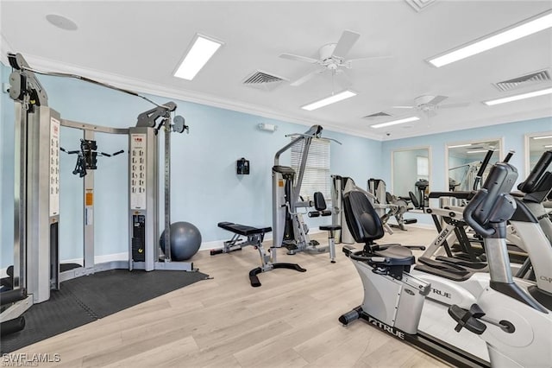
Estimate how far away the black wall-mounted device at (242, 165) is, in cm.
468.0
